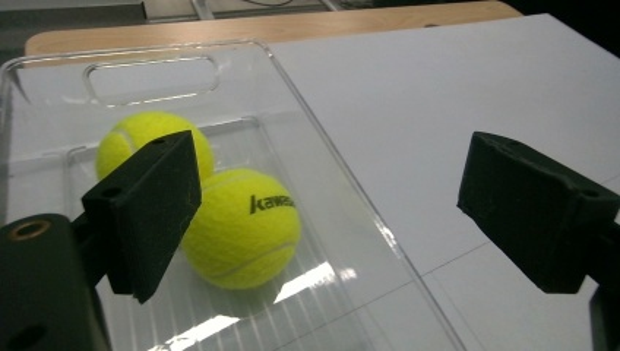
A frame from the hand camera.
point (x=445, y=48) observed depth	0.440 metres
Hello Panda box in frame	nope
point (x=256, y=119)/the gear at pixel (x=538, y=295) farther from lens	no gear in view
point (x=550, y=328) distance to camera	0.217 metres
